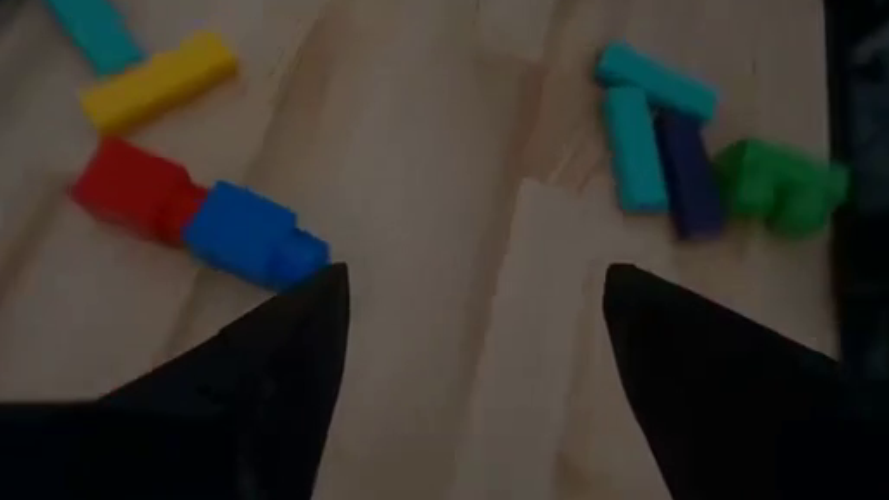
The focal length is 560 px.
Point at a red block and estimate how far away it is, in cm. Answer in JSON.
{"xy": [130, 184], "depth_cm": 24.1}
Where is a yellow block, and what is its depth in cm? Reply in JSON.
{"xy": [149, 89], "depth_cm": 27.6}
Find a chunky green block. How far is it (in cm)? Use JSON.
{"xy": [784, 189], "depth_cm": 31.3}
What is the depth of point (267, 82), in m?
0.307
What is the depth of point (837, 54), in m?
0.401
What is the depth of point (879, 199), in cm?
33.7
